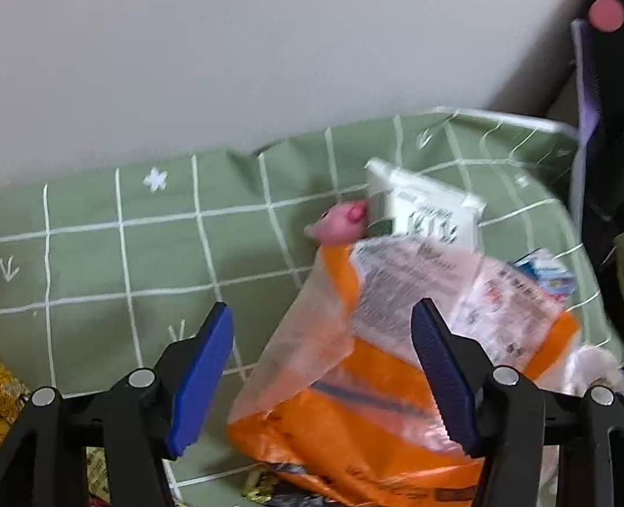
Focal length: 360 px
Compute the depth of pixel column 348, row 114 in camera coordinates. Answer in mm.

237 mm.

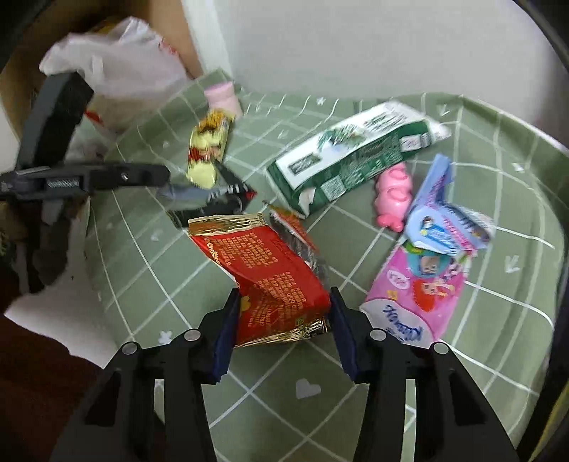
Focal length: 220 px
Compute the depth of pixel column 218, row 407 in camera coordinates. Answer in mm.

95 mm.

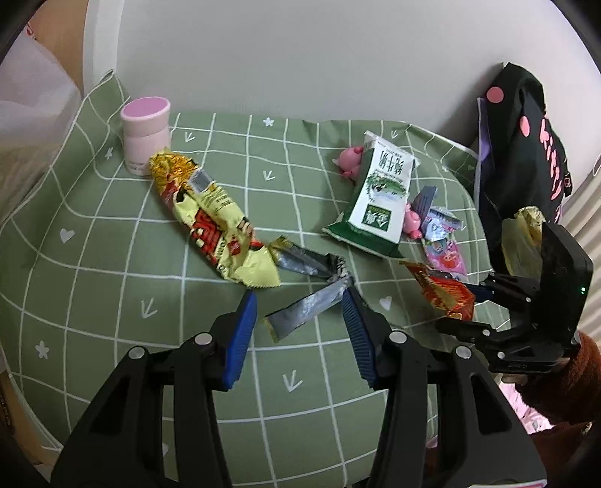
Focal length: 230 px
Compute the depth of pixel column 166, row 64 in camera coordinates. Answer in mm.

185 mm.

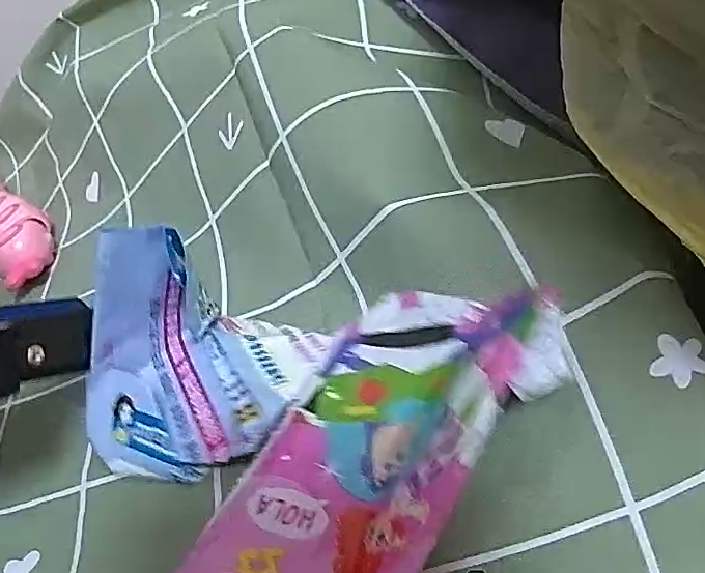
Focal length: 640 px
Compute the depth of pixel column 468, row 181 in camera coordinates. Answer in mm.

181 mm.

